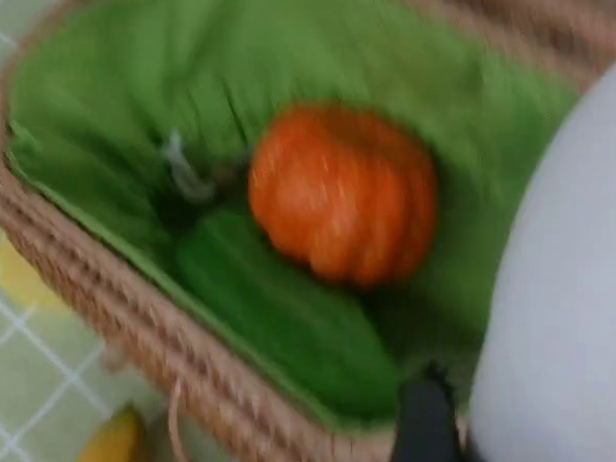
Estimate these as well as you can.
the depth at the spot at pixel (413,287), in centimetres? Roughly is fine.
The spot at pixel (413,287) lies at roughly 42 centimetres from the camera.
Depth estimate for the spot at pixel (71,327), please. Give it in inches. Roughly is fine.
In camera coordinates, the spot at pixel (71,327) has a depth of 19 inches.
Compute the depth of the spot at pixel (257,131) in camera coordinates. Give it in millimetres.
The z-distance from the camera to the spot at pixel (257,131) is 472 millimetres.
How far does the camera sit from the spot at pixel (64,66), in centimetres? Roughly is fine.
Along the camera's viewing axis, the spot at pixel (64,66) is 43 centimetres out.
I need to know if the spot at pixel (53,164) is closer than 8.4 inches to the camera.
No
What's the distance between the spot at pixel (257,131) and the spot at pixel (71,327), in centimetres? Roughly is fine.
Going straight from the spot at pixel (257,131) to the spot at pixel (71,327) covers 14 centimetres.
